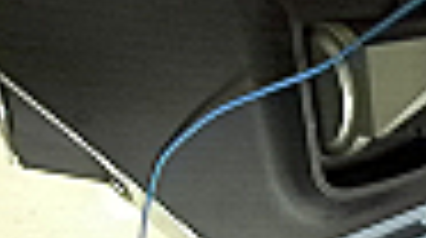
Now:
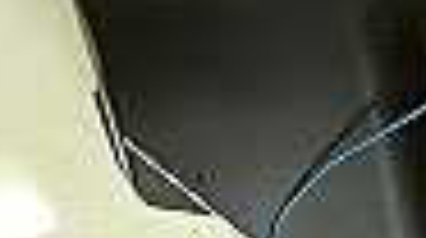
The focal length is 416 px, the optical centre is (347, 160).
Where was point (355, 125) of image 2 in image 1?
[231, 84]
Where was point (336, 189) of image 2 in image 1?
[215, 136]
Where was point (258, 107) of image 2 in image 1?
[139, 58]
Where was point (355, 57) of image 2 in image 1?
[229, 21]
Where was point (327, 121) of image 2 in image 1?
[205, 74]
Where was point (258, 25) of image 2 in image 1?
out of view
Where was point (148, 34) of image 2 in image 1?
out of view
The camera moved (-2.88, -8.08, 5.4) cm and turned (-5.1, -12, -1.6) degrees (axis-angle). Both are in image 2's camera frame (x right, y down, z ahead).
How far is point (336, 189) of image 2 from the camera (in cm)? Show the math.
Same point in image 1: (215, 136)
Lens distortion: small
Without the rotation = (215, 136) rotated by (5.1, 12, 1.6) degrees = (307, 98)
Disparity in y = 98 − 189 = -91 px
Pixels from centre = 98 − 160 = -62 px
Depth = (focal length × move down − pixels from centre × move ahead) / disparity = (416 × (-8.08) − (-62) × 5.4) / (-91) = (-3361.28 − (-334.8)) / (-91) = -3026.48 / (-91) = 33.3 cm
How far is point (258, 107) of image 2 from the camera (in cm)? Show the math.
Same point in image 1: (139, 58)
Lens distortion: small
Without the rotation = (139, 58) rotated by (5.1, 12, 1.6) degrees = (238, 23)
Disparity in y = 23 − 107 = -84 px
Pixels from centre = 23 − 160 = -137 px
Depth = (focal length × move down − pixels from centre × move ahead) / disparity = (416 × (-8.08) − (-137) × 5.4) / (-84) = (-3361.28 − (-739.8)) / (-84) = -2621.48 / (-84) = 31.2 cm
